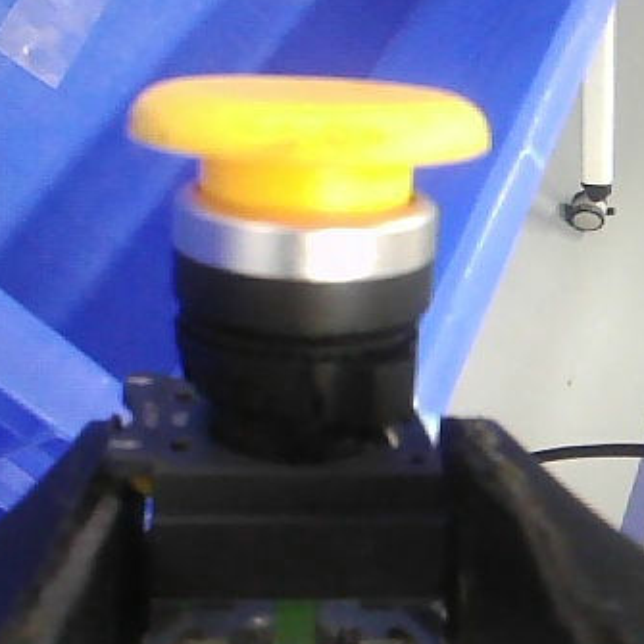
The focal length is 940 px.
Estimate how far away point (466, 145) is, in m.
0.103
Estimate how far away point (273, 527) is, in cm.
10.5
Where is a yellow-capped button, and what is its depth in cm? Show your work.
Position in the image: (291, 148)
Edge pixels: (156, 147), (487, 147)
Size in the image = 487 - 156 = 331 px
Actual size: about 3.7 cm
Distance from the camera = focal length * actual size / size in the image = 940 * 3.7 / 331 = 10.5 cm
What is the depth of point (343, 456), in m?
0.109
